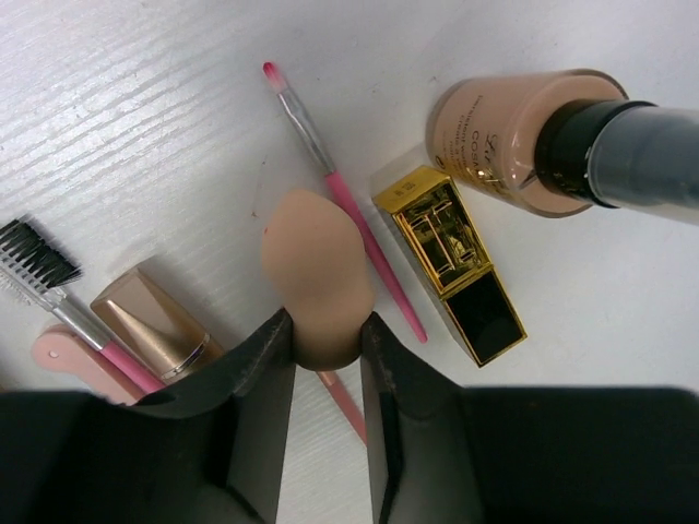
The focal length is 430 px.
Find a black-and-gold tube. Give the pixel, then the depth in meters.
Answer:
(459,268), 0.145 meters

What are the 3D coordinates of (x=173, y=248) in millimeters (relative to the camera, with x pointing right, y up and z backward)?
(-57, 7, -142)

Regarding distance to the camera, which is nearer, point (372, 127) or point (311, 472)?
point (372, 127)

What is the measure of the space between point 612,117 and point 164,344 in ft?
0.440

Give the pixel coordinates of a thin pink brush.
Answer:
(352, 213)

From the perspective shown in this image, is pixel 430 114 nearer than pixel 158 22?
No

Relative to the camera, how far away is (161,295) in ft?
0.437

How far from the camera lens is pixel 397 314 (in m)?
0.172

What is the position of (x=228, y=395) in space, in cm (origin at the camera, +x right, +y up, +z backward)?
(-2.0, -2.2, -7.4)

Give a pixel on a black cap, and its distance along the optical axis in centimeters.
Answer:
[572,151], 9.0 centimeters

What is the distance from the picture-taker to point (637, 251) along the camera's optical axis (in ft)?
0.616

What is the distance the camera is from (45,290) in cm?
13.6

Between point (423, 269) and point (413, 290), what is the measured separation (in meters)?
0.027

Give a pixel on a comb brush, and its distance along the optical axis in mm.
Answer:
[38,260], 132 mm

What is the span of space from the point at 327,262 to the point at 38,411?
0.098m

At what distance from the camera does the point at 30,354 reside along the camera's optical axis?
14.4 cm

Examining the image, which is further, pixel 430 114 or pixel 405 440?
pixel 430 114

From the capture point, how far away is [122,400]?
156mm

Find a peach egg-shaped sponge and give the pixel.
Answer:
(311,268)

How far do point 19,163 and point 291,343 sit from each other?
0.313ft

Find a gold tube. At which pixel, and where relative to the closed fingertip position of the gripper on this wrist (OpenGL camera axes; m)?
[153, 322], offset (-0.055, 0.000, 0.014)

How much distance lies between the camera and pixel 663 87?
0.529 ft

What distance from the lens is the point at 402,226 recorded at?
0.446 ft
